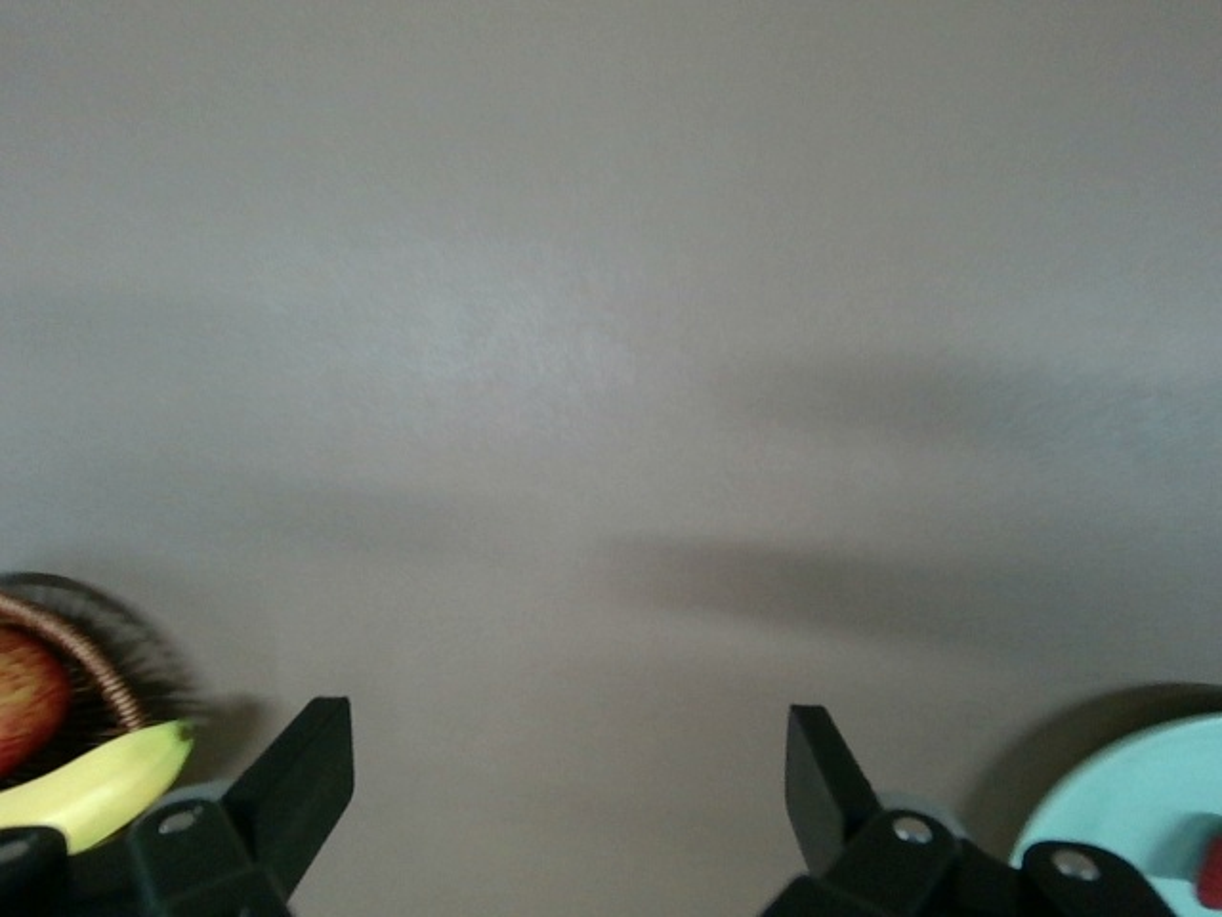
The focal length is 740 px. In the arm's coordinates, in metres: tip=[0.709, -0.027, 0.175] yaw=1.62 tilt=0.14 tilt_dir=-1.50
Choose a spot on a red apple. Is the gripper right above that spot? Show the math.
Red apple: pixel (35, 688)
Going straight down, the gripper lands at: (648, 565)
Offset right in the picture ≈ -0.289 m
Offset up in the picture ≈ -0.056 m
Picture right, in the arm's axes = (cos(yaw), sin(yaw)) = (cos(1.62), sin(1.62)) = (-0.049, 0.999)
Picture up, in the arm's axes = (-sin(yaw), cos(yaw)) = (-0.999, -0.049)
Move = offset right × picture right + offset up × picture up = -0.289 × (-0.049, 0.999) + (-0.056) × (-0.999, -0.049) = (0.070, -0.286) m
New position = tip + move = (0.709, -0.027) + (0.070, -0.286) = (0.779, -0.313) m
Length of the move = √(0.070² + (-0.286)²) = 0.294 m
Lined up (within 0.02 m)? 0.294 ≥ 0.02, so no
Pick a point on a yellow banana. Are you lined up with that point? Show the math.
Yellow banana: pixel (104, 788)
Going straight down, the gripper lands at: (648, 565)
Offset right in the picture ≈ -0.237 m
Offset up in the picture ≈ -0.090 m
Picture right, in the arm's axes = (cos(yaw), sin(yaw)) = (cos(1.62), sin(1.62)) = (-0.049, 0.999)
Picture up, in the arm's axes = (-sin(yaw), cos(yaw)) = (-0.999, -0.049)
Move = offset right × picture right + offset up × picture up = -0.237 × (-0.049, 0.999) + (-0.090) × (-0.999, -0.049) = (0.102, -0.232) m
New position = tip + move = (0.709, -0.027) + (0.102, -0.232) = (0.811, -0.259) m
Length of the move = √(0.102² + (-0.232)²) = 0.253 m
Lined up (within 0.02 m)? 0.253 ≥ 0.02, so no
